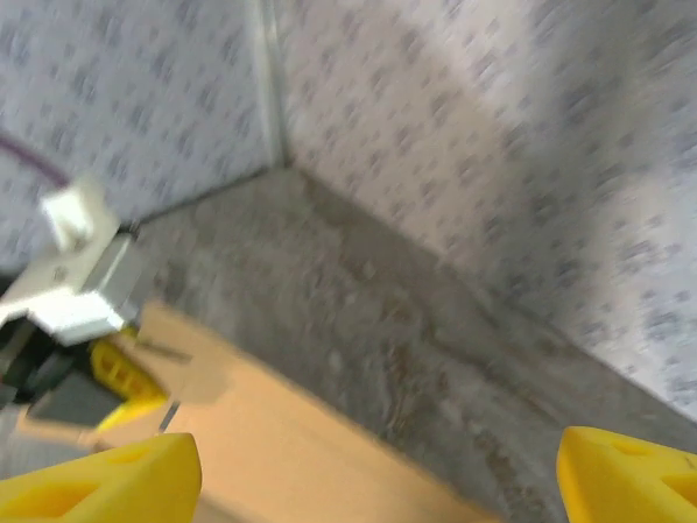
For alignment with the box at (280, 460), what lateral step should the arm take? A rough figure will do.
Probably 6 cm left.
In the wrist-mounted camera's frame, is an up or a down shift needed to point at the box at (280, 460)?
Down, as the camera sees it.
What depth does the camera see the box at (280, 460) at? A rough figure will do.
Estimated at 30 cm.
